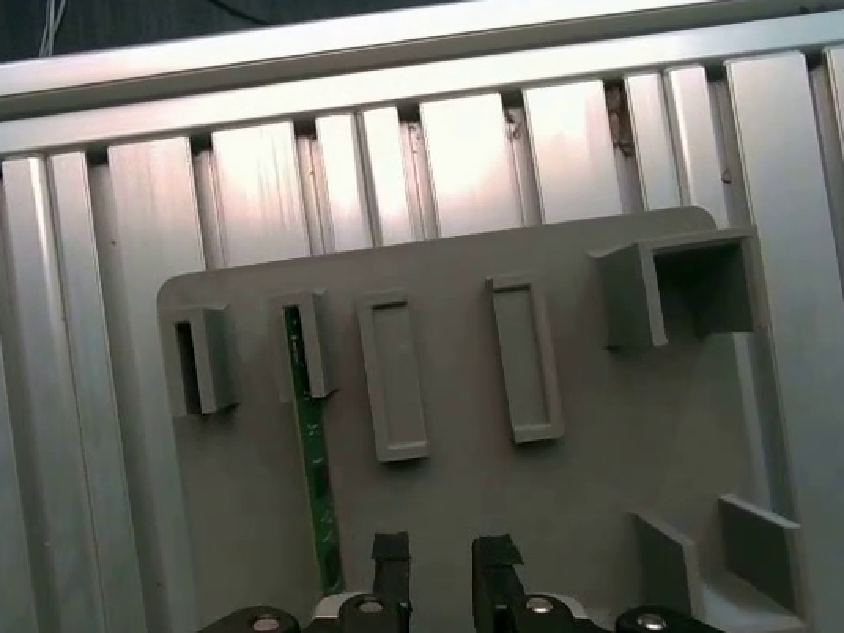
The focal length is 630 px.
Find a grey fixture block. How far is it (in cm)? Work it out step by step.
Location: (647, 306)
Edges: (605, 300), (761, 277)
Size in the image = sqrt((761 - 605)^2 + (300 - 277)^2) = 158 px
True size: about 4.8 cm
Distance = focal length * true size / size in the image = 630 * 4.8 / 158 = 19.1 cm
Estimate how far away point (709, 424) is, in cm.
22.6
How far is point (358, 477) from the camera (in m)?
0.224
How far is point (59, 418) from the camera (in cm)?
23.1
